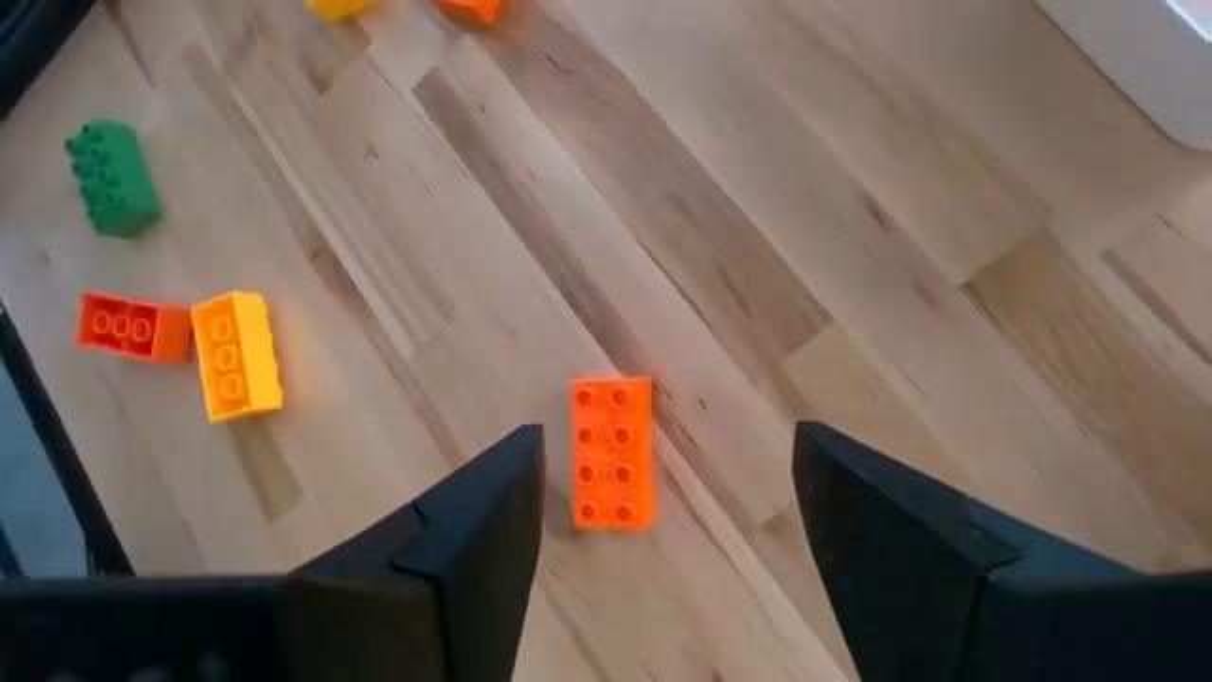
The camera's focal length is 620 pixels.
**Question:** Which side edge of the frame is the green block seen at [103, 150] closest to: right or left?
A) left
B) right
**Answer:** A) left

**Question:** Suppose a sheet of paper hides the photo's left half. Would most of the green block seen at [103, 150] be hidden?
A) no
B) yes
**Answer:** B) yes

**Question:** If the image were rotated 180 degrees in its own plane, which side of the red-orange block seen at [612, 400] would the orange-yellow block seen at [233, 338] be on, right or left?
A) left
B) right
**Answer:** B) right

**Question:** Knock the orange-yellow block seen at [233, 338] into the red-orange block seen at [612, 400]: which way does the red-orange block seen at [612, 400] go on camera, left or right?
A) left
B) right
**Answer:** B) right

